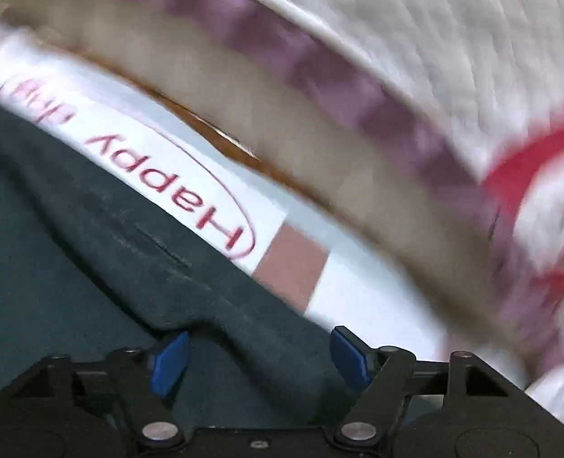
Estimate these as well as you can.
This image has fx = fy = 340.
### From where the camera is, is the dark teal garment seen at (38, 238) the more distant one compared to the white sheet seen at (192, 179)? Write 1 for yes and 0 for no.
0

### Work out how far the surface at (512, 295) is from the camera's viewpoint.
23.5 cm

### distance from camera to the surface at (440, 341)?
26.2 cm

